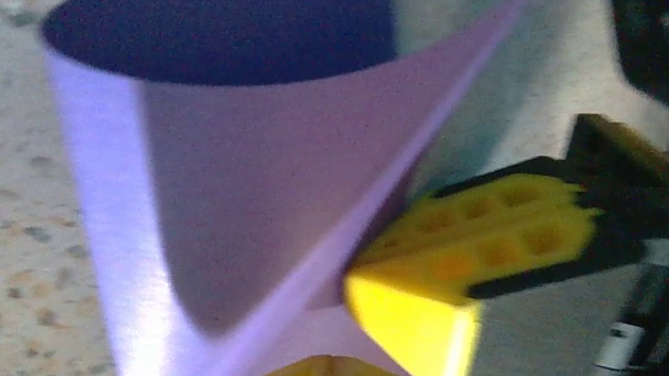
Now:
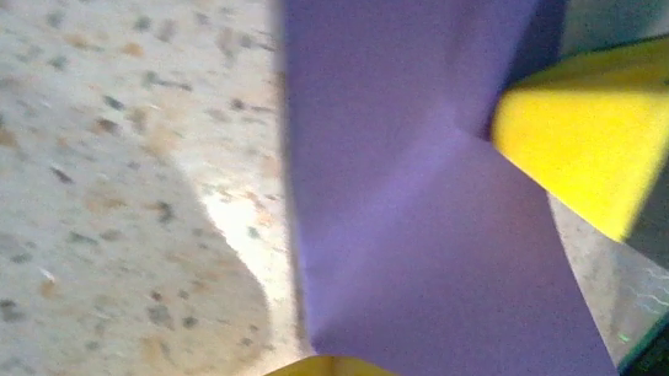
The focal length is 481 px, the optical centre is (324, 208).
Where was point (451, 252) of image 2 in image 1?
out of view
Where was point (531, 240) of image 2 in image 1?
hidden
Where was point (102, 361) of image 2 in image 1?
out of view
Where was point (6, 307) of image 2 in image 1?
out of view
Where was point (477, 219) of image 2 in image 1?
hidden
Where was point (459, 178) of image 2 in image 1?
[331, 344]
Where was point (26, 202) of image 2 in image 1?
out of view
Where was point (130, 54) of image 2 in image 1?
out of view
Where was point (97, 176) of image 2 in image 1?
out of view
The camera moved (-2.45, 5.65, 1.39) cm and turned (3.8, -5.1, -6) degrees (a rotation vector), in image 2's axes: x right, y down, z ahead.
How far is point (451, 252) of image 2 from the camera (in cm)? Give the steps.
Same point in image 1: out of view, so can't triangulate
Depth ~ 12.8 cm
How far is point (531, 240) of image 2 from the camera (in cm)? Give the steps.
Same point in image 1: hidden, so can't triangulate
Depth ~ 15.7 cm
